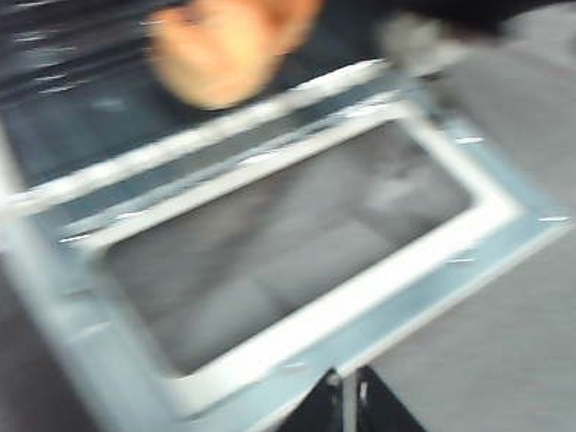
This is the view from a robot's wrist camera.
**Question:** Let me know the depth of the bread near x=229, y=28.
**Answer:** ~36 centimetres

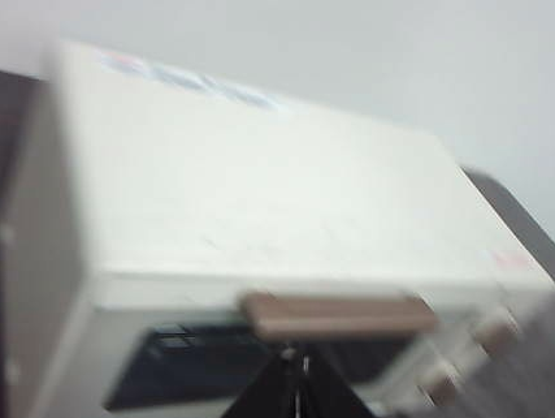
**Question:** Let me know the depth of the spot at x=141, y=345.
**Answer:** ~31 centimetres

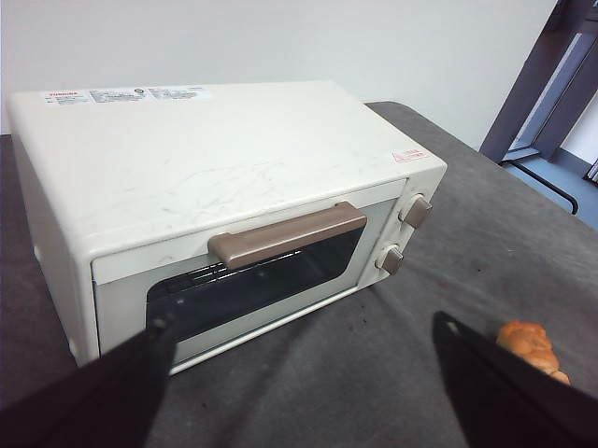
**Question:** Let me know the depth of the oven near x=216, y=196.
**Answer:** ~31 centimetres

